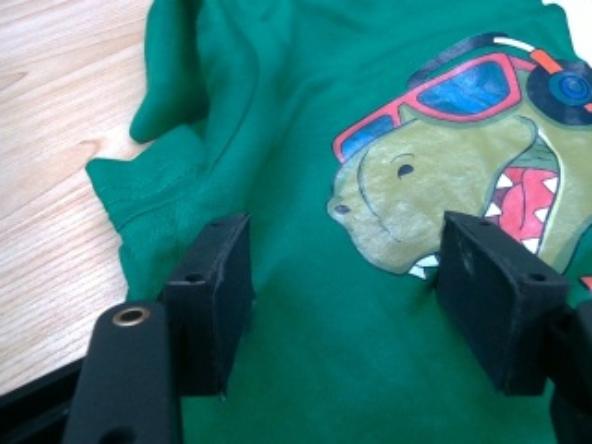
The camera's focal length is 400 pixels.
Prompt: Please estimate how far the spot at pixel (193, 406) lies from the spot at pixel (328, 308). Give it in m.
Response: 0.035 m

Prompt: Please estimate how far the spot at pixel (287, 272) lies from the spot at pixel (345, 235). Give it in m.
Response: 0.017 m

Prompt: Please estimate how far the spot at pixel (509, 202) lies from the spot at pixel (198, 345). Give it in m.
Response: 0.083 m

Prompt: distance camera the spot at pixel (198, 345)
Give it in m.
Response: 0.070 m

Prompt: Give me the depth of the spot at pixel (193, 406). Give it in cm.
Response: 8.3 cm

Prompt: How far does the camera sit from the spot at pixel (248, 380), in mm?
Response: 85 mm

